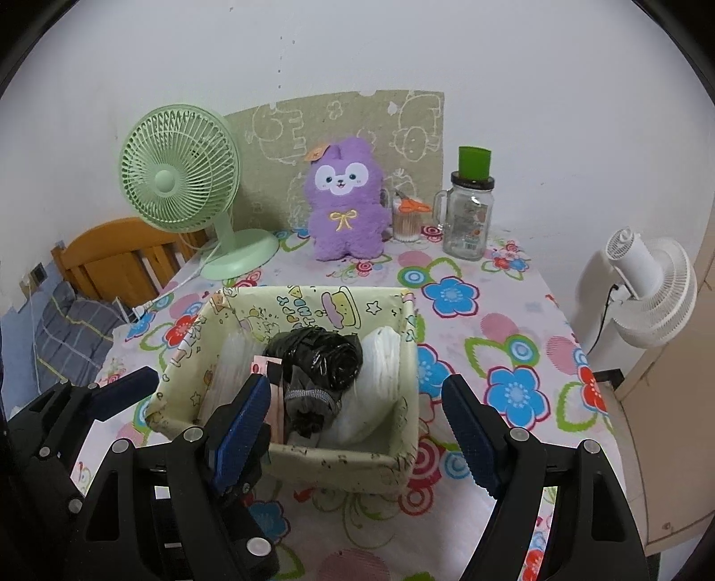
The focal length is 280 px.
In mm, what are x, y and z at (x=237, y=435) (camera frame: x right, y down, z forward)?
(-38, 42, 76)

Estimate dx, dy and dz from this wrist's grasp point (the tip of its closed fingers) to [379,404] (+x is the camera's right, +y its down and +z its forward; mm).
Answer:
(15, 31, 50)

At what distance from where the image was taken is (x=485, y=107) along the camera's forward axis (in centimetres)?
37.0

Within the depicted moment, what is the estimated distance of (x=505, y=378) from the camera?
0.857 ft

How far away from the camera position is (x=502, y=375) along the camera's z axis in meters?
0.265

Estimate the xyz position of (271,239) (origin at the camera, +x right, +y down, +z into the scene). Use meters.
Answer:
(-0.168, -0.133, 0.522)

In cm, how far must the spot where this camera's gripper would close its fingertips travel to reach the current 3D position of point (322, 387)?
7.5

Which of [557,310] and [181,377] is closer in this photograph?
[181,377]

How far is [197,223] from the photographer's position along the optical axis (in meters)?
0.376

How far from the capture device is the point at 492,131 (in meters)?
0.399

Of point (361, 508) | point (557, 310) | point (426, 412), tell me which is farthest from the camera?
point (557, 310)

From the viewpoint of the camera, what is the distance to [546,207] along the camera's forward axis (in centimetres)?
47.5

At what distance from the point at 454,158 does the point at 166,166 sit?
49.4 centimetres

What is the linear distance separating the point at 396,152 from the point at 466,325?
347 millimetres

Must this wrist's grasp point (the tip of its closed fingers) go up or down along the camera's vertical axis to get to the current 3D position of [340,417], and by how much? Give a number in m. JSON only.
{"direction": "down", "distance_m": 0.052}

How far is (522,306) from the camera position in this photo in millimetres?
342

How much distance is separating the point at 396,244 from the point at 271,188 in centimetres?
28.9

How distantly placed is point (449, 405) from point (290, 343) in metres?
0.141

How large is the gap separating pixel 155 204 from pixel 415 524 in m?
0.506

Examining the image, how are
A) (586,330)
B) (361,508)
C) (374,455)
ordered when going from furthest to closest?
(586,330)
(361,508)
(374,455)

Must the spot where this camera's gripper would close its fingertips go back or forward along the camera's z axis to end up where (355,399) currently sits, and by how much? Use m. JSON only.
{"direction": "forward", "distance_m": 0.070}

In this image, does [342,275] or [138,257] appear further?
[138,257]

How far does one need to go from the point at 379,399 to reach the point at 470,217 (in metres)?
0.334

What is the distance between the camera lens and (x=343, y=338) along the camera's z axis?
21.0 centimetres

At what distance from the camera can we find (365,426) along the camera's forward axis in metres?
0.192

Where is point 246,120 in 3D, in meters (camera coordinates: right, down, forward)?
(-0.219, -0.370, 0.427)

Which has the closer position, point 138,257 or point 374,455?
point 374,455
